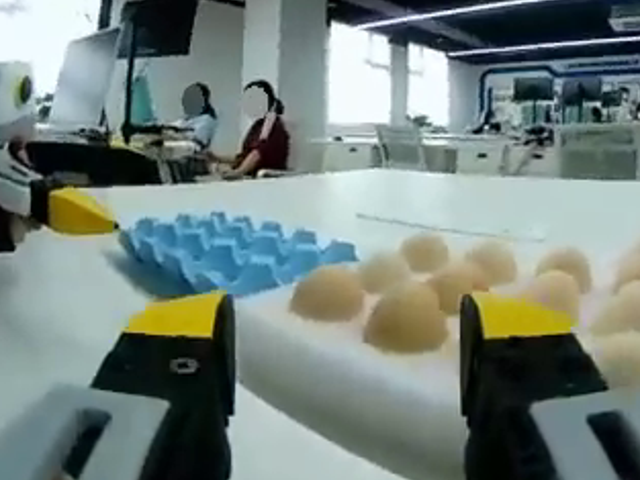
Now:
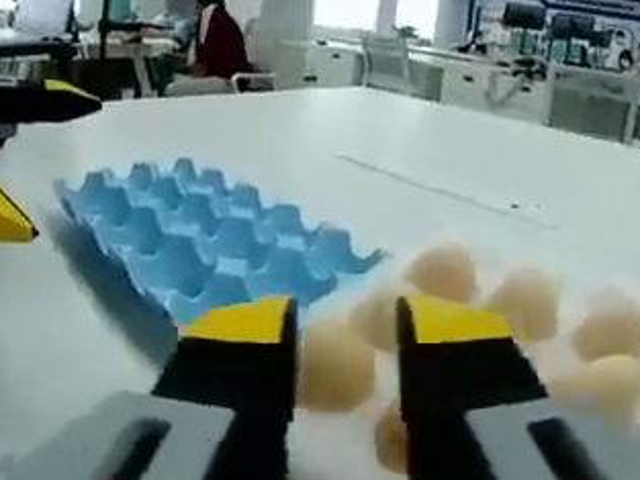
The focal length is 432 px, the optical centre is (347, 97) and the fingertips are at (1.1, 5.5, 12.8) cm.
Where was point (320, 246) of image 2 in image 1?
[331, 252]
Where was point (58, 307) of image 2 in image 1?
[121, 300]
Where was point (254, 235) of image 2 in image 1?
[278, 250]
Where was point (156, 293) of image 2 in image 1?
[204, 277]
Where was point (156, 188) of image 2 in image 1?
[198, 226]
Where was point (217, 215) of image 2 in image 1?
[248, 238]
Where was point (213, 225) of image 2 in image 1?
[245, 243]
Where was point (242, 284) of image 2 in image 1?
[270, 274]
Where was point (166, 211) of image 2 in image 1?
[207, 236]
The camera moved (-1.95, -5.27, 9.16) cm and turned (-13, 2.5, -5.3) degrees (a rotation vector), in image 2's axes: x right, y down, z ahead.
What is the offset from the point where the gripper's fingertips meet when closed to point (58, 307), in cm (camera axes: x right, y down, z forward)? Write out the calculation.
Match in image 1: (121, 300)
Lens distortion: too large to triangulate
Depth by eye ≈ 19.4 cm
Right of the camera ≈ -17.5 cm
Down from the camera ≈ 12.7 cm
Offset = (right, down, depth) - fingertips = (-17.5, 12.7, 19.4) - (1.1, 5.5, 12.8) = (-18.6, 7.2, 6.6) cm
If I closed now, would that point be between the fingertips? no
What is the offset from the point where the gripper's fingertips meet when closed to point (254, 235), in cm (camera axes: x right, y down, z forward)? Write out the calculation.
Match in image 1: (278, 250)
Lens distortion: small
Corrected for the turn = (278, 250) rotated by (13, -2.5, 5.3) degrees = (254, 140)
Disparity in y = 140 - 235 = -95 px
Pixels from centre = 140 - 97 = 43 px
Depth = (focal length · move down - pixels from centre · move ahead) / disparity = (432 · (-5.27) - 43 · 9.16) / (-95) = (-2276.64 - 393.88) / (-95) = -2670.52 / (-95) = 28.1 cm
Right of the camera ≈ -6.4 cm
Down from the camera ≈ 9.5 cm
Offset = (right, down, depth) - fingertips = (-6.4, 9.5, 28.1) - (1.1, 5.5, 12.8) = (-7.5, 4.0, 15.3) cm
If I closed now, would that point be between the fingertips? no
